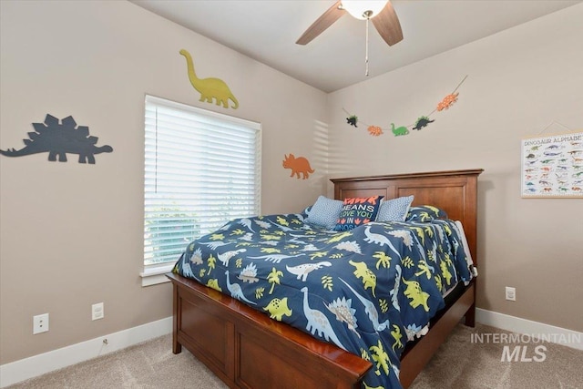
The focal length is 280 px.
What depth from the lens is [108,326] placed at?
6.80 feet

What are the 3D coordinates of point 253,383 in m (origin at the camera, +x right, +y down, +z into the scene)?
(-0.19, 0.94, 1.37)

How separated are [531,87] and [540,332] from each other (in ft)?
6.79

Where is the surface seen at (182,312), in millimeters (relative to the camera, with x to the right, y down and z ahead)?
(-776, 838, 1972)

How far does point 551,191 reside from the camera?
2252 mm

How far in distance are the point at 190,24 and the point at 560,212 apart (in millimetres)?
3492

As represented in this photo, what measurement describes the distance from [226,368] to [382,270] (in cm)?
104

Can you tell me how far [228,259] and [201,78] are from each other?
6.05ft

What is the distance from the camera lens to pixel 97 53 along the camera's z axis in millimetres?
2035

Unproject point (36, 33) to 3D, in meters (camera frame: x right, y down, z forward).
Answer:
(-1.66, -1.05, 1.81)

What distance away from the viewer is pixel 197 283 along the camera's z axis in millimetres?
1851

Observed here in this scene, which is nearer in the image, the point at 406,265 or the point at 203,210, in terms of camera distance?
the point at 406,265

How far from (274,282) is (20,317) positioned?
67.6 inches

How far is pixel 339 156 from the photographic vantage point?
380 centimetres

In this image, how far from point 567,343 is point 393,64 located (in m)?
2.97

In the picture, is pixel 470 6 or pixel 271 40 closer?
pixel 470 6

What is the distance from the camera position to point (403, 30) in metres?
2.48

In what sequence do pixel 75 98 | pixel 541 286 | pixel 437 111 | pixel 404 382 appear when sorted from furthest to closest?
pixel 437 111, pixel 541 286, pixel 75 98, pixel 404 382

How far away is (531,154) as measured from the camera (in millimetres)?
2344

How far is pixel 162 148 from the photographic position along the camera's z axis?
2396mm

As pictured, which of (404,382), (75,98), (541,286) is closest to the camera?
(404,382)

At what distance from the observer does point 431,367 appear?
184 centimetres
